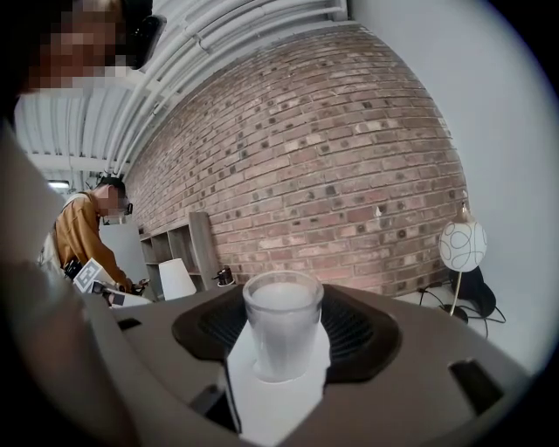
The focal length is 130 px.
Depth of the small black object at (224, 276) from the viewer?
approximately 0.589 m

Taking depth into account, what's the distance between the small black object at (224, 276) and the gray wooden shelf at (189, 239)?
approximately 0.391 m

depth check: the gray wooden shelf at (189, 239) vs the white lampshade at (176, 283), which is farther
the gray wooden shelf

